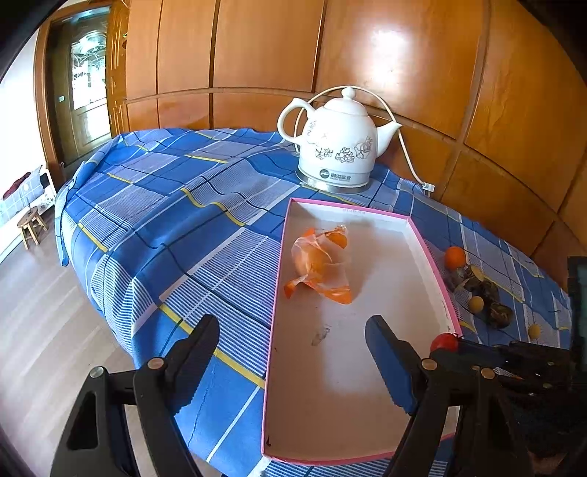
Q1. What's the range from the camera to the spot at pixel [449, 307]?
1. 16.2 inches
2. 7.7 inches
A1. 2.

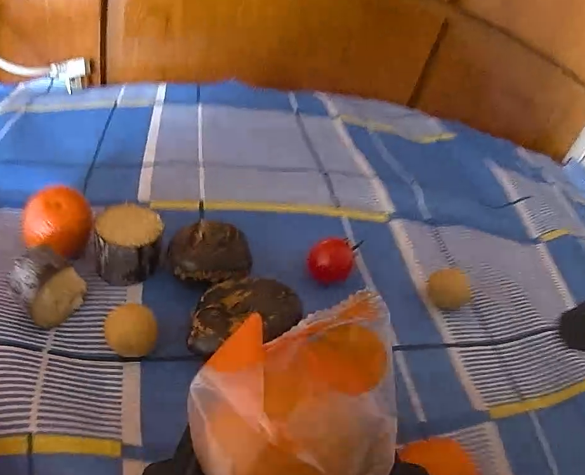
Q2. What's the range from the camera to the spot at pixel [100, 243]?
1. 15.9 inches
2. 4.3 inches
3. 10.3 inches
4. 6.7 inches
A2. 4.

